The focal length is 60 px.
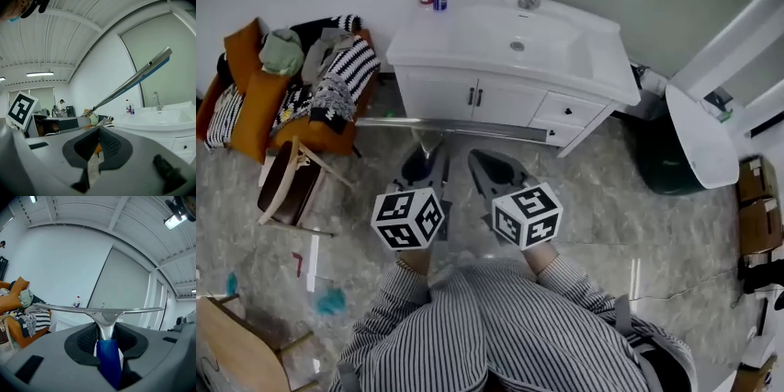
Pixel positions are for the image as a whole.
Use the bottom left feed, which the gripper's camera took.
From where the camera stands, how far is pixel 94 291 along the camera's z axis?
1245mm

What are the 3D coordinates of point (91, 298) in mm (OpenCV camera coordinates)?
(-143, 85, 1226)

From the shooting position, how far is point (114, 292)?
4.259 ft

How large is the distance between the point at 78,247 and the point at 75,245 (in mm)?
130

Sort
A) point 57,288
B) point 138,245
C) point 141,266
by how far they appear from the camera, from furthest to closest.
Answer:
point 141,266 > point 138,245 > point 57,288

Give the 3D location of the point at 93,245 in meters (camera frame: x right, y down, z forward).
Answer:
(-0.131, -1.144, 1.124)

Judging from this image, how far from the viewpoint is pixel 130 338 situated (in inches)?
2.27

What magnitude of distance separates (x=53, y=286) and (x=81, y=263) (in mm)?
701

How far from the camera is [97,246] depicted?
1137mm

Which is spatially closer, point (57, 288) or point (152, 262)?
point (57, 288)

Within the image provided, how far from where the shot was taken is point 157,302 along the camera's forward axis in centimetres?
152.4

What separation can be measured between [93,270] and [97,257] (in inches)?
12.77

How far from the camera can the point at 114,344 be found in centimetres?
7.1

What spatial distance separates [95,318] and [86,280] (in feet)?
3.342

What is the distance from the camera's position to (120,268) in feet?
4.451

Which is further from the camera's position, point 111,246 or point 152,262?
point 152,262

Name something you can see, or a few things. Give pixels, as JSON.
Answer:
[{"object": "long metal blade bar", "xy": [98, 308]}, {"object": "blue handle", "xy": [108, 360]}]

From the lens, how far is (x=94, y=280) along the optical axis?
1.080m
